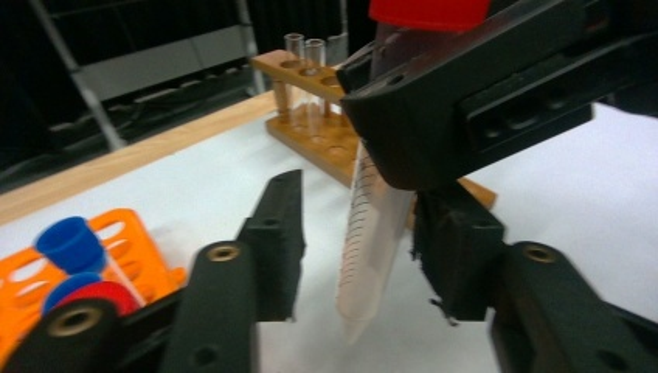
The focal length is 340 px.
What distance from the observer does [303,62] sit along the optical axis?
1.025ft

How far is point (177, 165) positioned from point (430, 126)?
34.0 centimetres

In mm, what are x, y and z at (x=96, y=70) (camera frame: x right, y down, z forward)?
(-960, -483, 1383)

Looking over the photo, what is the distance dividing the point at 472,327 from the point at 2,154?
218.2 cm

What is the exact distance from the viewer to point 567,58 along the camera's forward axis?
5.5cm

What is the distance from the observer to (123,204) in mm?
310

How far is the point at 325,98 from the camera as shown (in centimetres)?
27.1

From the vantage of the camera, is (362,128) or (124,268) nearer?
(362,128)

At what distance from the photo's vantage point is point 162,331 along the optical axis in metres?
0.064

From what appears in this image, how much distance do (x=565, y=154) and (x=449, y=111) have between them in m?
0.330

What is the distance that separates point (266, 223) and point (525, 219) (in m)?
0.249

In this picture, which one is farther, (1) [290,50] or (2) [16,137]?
(2) [16,137]

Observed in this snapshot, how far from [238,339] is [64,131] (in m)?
2.219

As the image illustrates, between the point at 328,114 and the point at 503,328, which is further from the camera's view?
the point at 328,114

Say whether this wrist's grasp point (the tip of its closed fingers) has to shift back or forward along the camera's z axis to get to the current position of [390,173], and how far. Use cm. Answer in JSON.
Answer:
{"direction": "back", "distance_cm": 4.4}

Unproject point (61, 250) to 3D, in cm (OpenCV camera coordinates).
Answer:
(-8.9, 2.1, 11.1)

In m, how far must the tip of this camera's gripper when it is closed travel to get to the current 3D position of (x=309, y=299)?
0.129

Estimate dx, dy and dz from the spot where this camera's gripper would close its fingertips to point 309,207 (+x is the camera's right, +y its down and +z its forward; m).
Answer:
(-0.026, 0.010, 0.176)

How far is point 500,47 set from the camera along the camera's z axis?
0.179 feet

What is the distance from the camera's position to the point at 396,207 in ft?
0.278

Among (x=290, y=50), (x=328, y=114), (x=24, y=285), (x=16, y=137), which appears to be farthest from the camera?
(x=16, y=137)

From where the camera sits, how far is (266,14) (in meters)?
2.161

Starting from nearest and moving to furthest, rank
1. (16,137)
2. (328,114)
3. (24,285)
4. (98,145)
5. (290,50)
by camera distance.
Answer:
(24,285)
(290,50)
(328,114)
(16,137)
(98,145)

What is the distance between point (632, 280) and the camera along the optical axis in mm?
215

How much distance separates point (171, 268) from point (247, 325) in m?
0.227

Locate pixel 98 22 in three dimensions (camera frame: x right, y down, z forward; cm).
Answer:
(-105.1, -75.2, 152.3)

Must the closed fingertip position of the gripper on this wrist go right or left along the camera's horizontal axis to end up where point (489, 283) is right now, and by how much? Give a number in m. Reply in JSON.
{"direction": "right", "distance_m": 0.025}
